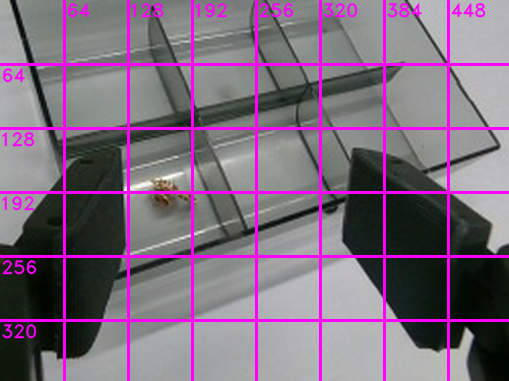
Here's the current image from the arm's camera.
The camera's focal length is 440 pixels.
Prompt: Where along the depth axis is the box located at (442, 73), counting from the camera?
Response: 21.7 cm

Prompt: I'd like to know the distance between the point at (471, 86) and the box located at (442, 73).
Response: 7.9 cm

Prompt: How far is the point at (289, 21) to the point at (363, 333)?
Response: 17.1 cm

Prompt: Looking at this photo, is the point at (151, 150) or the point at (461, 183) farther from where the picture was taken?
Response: the point at (461, 183)

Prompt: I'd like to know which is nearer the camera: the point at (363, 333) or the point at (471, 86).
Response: the point at (363, 333)

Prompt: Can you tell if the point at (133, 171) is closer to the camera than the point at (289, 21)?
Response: yes

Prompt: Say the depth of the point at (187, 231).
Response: 19.4 cm

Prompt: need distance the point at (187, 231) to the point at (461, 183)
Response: 15.4 cm

